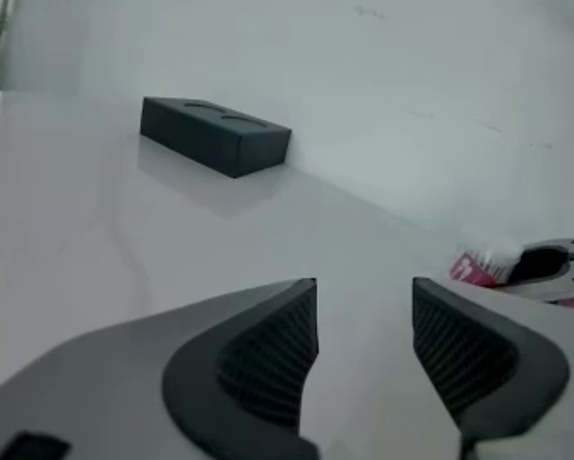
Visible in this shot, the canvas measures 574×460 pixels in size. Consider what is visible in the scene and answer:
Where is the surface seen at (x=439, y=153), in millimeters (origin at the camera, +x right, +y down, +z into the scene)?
(249, -118, 364)

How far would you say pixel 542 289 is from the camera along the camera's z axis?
0.430 feet

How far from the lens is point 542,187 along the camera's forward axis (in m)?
0.300

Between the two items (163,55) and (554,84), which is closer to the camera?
(554,84)

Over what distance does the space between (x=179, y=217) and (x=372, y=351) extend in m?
0.225

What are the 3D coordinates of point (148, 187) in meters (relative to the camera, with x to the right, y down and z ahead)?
(-0.172, -0.044, 0.322)

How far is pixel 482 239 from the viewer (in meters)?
0.177

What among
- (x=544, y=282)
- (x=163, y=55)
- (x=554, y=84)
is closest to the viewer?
(x=544, y=282)

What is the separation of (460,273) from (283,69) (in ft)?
1.482

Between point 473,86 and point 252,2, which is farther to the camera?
point 252,2

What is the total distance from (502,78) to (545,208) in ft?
0.816

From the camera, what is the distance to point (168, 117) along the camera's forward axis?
16.47 inches

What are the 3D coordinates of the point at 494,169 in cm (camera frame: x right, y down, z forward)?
(33.8, -8.4, 32.9)

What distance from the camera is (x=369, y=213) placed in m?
0.383

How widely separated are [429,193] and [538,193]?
20.2 cm

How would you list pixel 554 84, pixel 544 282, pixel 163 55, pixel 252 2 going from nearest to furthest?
pixel 544 282
pixel 554 84
pixel 252 2
pixel 163 55

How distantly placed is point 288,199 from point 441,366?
0.314m

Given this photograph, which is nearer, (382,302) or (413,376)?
(413,376)

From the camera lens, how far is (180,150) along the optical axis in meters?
0.428

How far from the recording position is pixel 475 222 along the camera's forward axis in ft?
1.241

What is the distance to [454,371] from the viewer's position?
0.240ft

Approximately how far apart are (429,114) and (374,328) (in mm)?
343

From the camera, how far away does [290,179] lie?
17.49 inches
